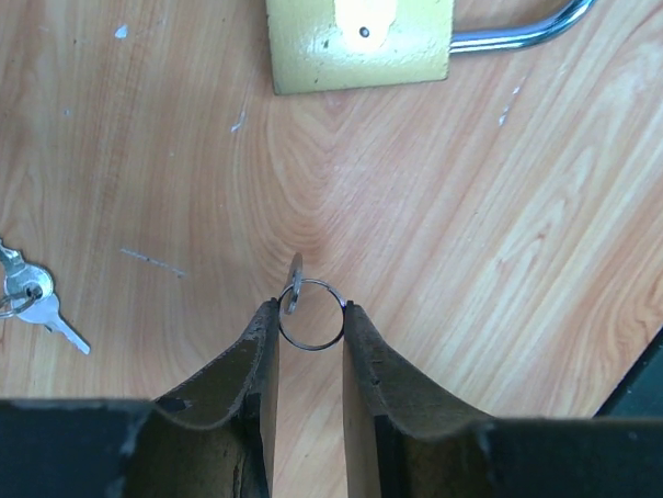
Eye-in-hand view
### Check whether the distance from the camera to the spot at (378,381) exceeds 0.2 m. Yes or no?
no

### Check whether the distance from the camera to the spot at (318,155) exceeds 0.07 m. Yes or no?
yes

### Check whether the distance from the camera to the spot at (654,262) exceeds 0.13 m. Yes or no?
yes

